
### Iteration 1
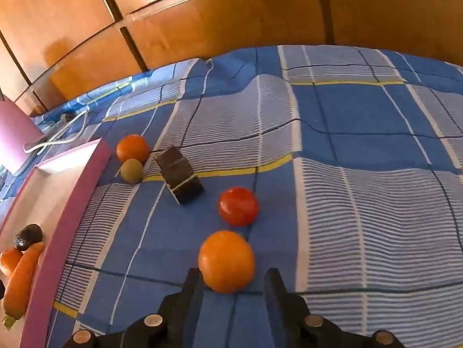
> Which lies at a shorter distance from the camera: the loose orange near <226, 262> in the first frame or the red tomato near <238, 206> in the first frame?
the loose orange

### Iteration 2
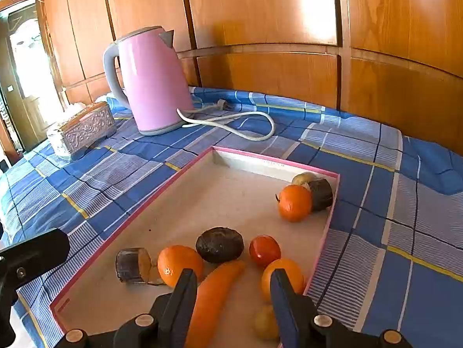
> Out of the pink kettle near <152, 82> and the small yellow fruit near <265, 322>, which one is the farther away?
the pink kettle
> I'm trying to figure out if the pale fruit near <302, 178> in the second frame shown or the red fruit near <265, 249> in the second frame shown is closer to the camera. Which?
the red fruit
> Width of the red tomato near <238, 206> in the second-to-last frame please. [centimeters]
2.9 cm
